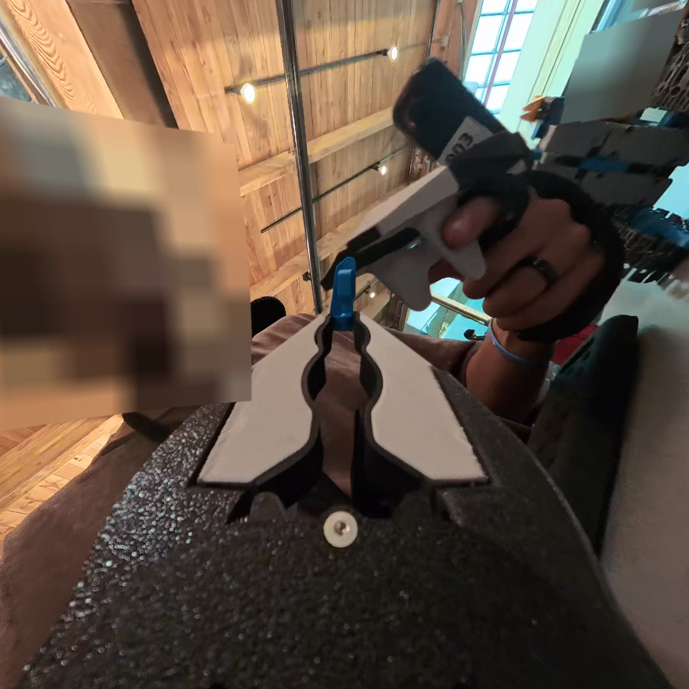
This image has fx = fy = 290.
From where the picture was taken, the spot at [248, 483] is about 0.06 metres away.
The spot at [256, 187] appears at a camera distance of 2.81 metres.
The distance from the camera to the spot at [18, 488] exceeds that to the spot at [613, 145] by 2.24 metres.
The Euclidean distance from the spot at [356, 428] to the spot at [256, 187] measures 3.11 metres.
The spot at [356, 428] has a depth from the camera of 0.30 metres.
